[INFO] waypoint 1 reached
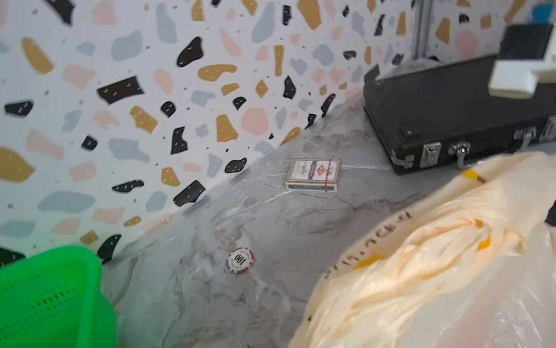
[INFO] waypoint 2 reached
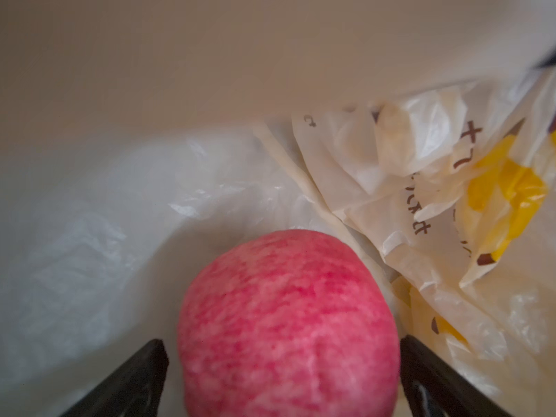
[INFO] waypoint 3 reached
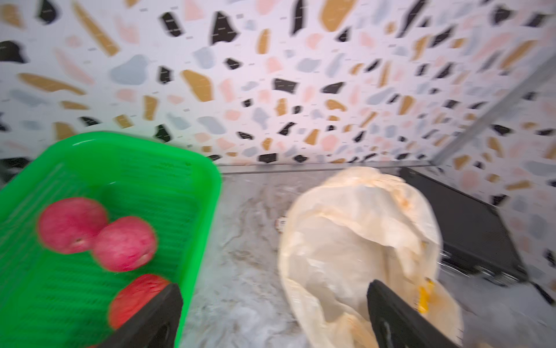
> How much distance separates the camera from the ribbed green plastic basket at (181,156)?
34.4 cm
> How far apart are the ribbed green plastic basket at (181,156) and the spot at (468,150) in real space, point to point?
89.7 cm
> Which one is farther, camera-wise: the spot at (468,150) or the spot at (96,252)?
the spot at (468,150)
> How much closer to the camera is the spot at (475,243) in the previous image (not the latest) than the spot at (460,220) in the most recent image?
38.7 cm
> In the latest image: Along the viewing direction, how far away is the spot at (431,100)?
50.9 cm
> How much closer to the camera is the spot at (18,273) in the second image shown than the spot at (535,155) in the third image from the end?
7.3 cm
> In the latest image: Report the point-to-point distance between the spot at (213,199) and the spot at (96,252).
16.5 cm
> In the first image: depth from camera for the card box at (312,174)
48.8 cm
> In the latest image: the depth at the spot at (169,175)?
37.4 cm
